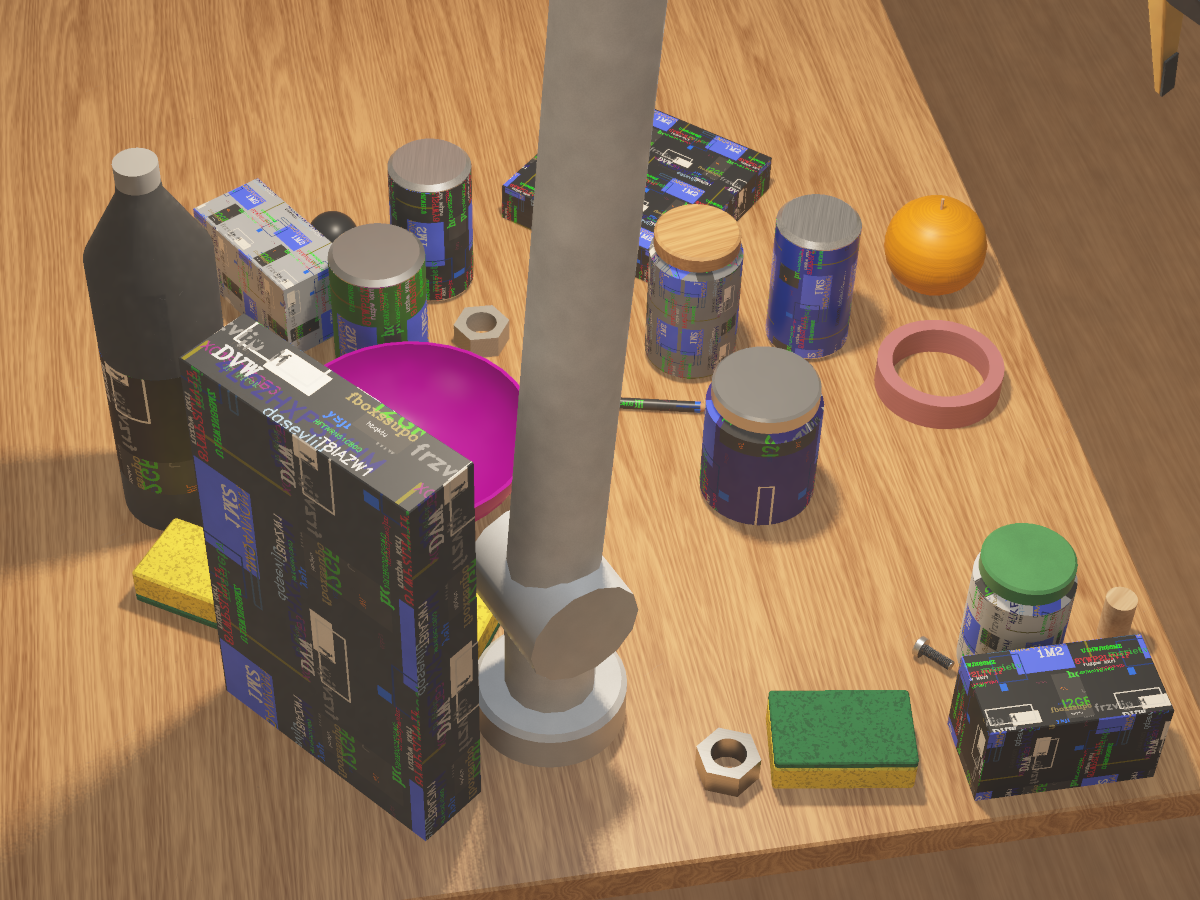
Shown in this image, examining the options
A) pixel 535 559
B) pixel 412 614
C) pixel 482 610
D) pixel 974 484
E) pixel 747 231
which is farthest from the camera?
pixel 747 231

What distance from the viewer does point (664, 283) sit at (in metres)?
1.793

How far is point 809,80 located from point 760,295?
0.980 feet

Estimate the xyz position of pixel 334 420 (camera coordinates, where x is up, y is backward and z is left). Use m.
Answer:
(0.017, -1.370, 0.154)

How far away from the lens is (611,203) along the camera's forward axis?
50.50 inches

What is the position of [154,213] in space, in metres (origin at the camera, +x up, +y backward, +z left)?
(0.156, -1.554, 0.294)

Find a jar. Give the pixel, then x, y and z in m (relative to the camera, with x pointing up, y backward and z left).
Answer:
(761, 436), at (0.010, -1.683, -0.115)

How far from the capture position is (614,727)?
5.233 ft

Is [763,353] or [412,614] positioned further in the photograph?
[763,353]

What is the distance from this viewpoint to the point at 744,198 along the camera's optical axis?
6.518ft

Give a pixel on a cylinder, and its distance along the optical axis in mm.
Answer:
(1117, 613), 1655 mm

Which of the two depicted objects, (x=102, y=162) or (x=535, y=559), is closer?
(x=535, y=559)

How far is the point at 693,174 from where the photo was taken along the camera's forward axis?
1982mm

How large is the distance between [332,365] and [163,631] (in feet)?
0.810

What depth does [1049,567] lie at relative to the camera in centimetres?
157.8

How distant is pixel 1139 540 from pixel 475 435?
4.056 ft

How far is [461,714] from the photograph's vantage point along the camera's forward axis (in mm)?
1496

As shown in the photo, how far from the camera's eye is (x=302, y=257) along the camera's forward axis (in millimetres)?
1838

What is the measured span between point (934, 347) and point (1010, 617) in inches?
14.25
